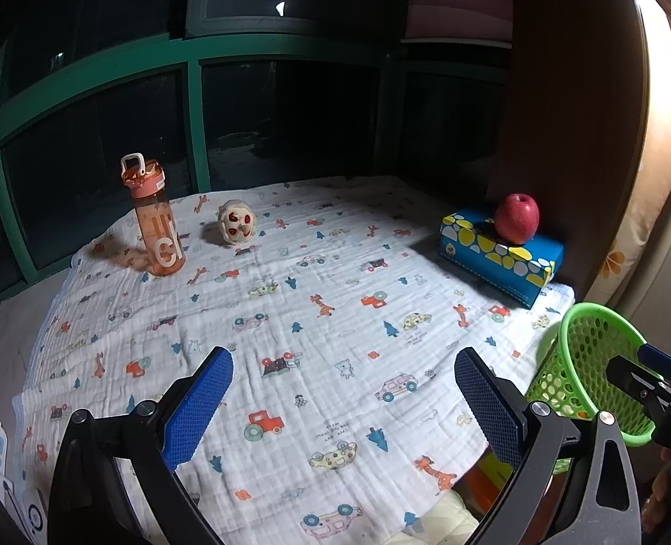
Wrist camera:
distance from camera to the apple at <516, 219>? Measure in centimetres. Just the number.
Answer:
37.0
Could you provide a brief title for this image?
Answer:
Gripper Above a Playfully Printed Cloth
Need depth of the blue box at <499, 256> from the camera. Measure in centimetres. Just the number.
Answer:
40.5
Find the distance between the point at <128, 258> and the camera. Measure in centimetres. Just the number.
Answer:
50.2
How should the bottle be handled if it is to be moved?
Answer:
Grasp it firmly around its body and keep it upright while lifting.
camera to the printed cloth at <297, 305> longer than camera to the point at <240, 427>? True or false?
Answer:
true
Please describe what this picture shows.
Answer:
A robotic gripper's jaws extend over a white cloth printed with vehicles, trees and giraffes, on which rest a bottle, a round cream-and-red object and a patterned box with an apple on top, with a green basket to the right.
